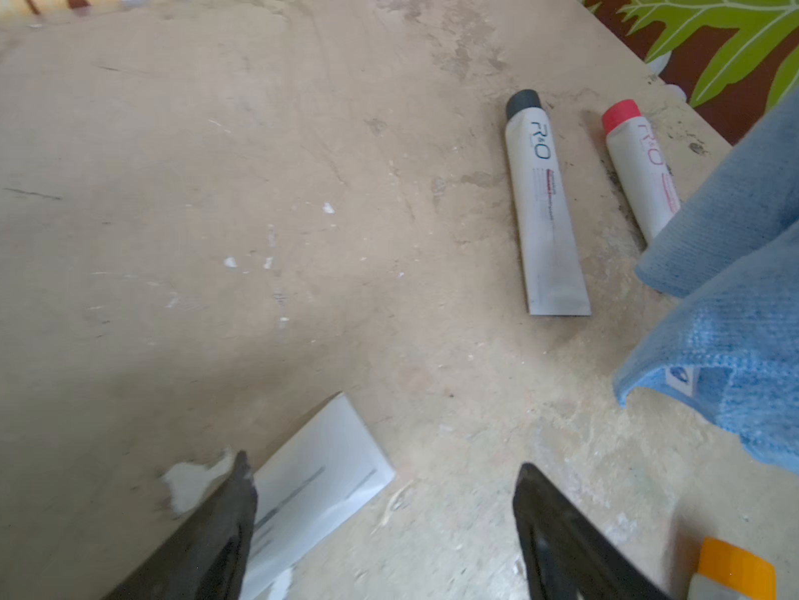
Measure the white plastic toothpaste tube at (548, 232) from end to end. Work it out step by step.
Actual span ≈ 17.1 cm
Edges: (529, 89), (560, 315)
Apparent span = sqrt((560 - 529)^2 + (315 - 89)^2) = 228 px
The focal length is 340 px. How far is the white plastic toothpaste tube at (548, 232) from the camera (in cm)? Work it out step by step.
Depth = focal length * actual span / apparent span = 340 * 17.1 / 228 = 25.5 cm
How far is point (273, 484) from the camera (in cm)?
16.5
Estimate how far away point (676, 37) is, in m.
0.409
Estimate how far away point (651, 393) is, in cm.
22.5
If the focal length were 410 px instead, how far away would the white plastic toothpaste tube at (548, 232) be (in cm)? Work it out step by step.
Depth = focal length * actual span / apparent span = 410 * 17.1 / 228 = 30.8 cm
